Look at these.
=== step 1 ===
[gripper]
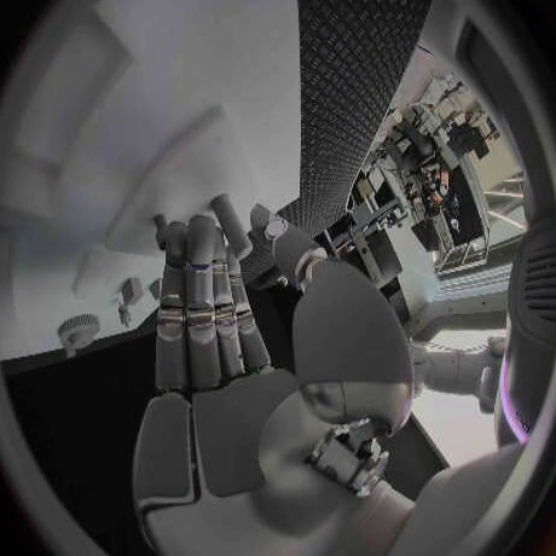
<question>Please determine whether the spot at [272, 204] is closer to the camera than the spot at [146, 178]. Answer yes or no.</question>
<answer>no</answer>
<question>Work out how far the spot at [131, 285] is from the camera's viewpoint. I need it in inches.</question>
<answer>5 in</answer>
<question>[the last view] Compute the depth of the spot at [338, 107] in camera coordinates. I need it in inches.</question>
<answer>4 in</answer>
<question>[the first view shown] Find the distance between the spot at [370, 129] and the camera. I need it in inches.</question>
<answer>6 in</answer>
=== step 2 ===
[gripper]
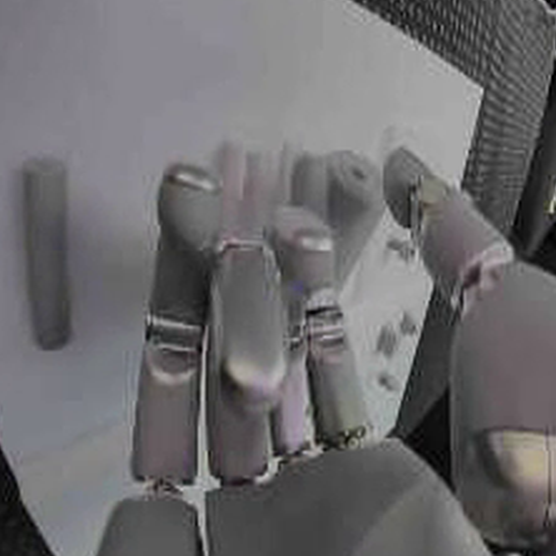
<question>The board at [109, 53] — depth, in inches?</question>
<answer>4 in</answer>
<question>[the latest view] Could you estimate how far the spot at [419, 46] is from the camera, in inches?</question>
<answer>7 in</answer>
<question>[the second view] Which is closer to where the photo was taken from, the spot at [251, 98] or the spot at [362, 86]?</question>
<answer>the spot at [251, 98]</answer>
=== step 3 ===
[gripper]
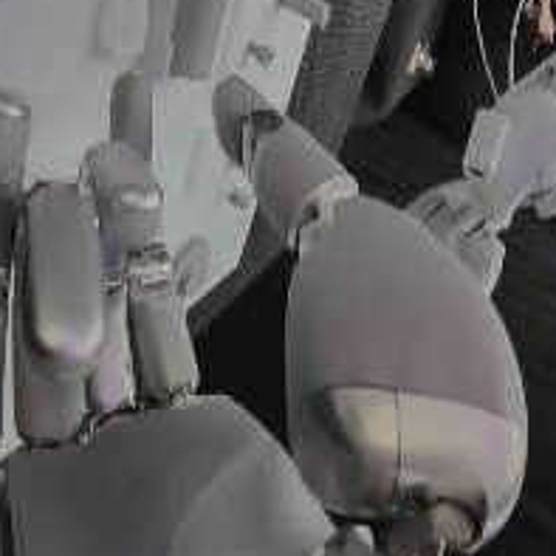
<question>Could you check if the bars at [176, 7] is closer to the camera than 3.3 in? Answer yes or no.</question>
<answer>no</answer>
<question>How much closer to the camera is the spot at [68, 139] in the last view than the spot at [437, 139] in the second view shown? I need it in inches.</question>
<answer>3 in</answer>
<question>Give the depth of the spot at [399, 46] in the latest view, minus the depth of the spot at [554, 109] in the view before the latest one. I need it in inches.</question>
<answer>16 in</answer>
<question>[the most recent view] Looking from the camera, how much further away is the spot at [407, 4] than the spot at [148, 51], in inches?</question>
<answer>41 in</answer>
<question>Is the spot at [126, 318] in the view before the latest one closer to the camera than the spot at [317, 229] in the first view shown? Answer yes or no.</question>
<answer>yes</answer>
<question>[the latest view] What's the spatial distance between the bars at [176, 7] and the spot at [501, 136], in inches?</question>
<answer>11 in</answer>
